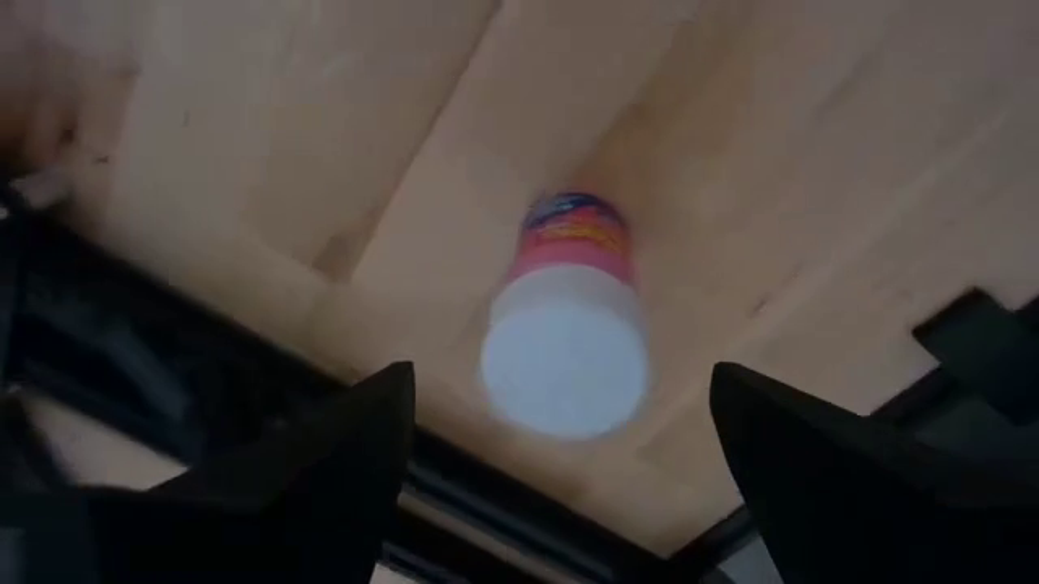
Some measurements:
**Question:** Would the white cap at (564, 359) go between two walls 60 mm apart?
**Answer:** Yes.

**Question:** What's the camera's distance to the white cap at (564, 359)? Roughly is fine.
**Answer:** It's 5 in away.

